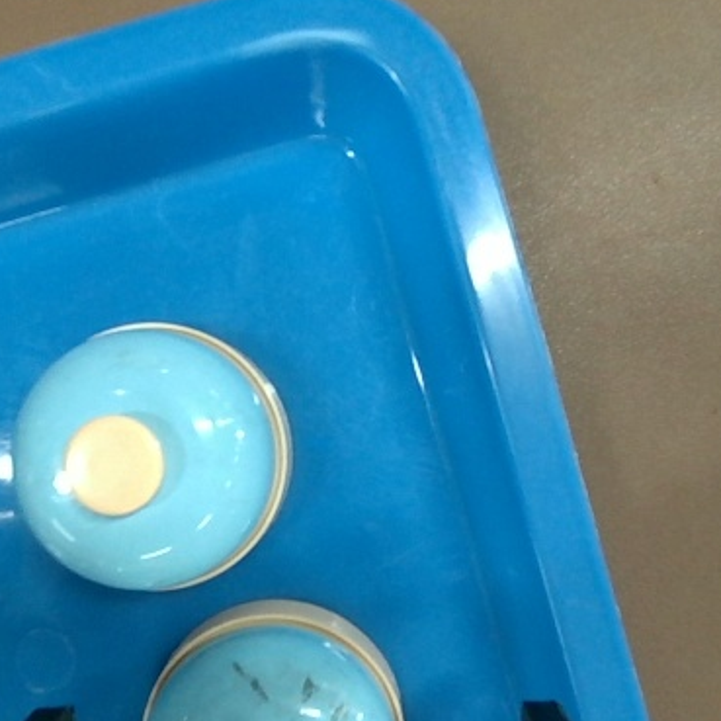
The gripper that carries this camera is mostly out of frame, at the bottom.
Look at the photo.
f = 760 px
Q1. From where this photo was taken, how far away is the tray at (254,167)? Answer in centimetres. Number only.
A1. 19.2

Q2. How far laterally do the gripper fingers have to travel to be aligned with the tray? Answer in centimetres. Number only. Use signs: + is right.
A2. -1.2

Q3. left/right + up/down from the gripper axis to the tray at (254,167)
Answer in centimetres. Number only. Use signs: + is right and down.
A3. (-1.2, -12.6)

